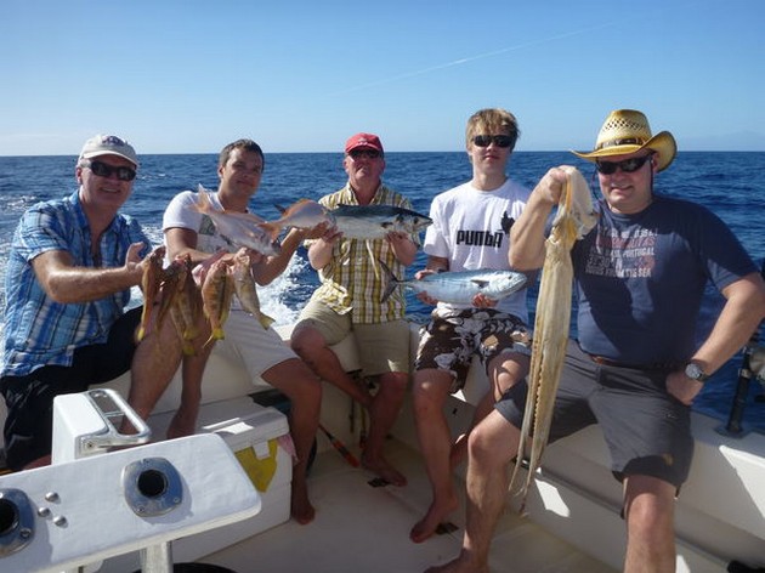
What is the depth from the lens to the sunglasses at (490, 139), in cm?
230.0
